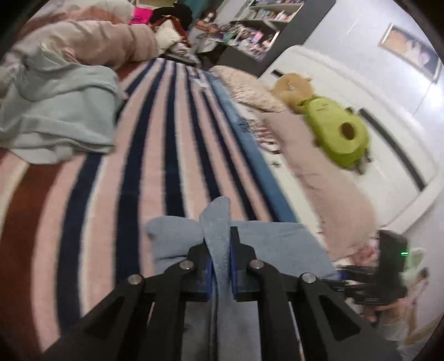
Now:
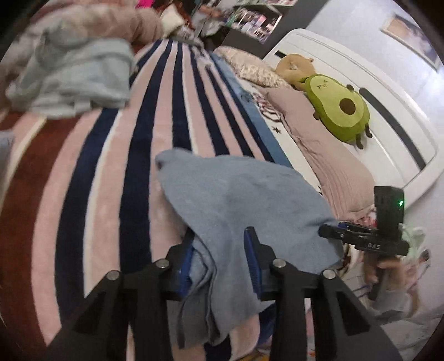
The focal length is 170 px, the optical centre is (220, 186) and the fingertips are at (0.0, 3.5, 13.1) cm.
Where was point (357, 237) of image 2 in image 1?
[355, 294]
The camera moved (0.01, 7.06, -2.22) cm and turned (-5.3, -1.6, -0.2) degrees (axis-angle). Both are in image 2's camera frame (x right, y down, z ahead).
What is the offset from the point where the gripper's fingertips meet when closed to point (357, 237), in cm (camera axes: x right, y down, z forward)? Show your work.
Same point in image 1: (355, 294)
Lens distortion: too large to triangulate
Depth ≈ 17.2 cm
Right of the camera ≈ 19.3 cm
Down from the camera ≈ 7.1 cm
Offset = (right, down, depth) - fingertips = (19.3, 7.1, 17.2) - (0.0, 3.5, 13.1) = (19.3, 3.6, 4.1) cm
Between the fingers? no
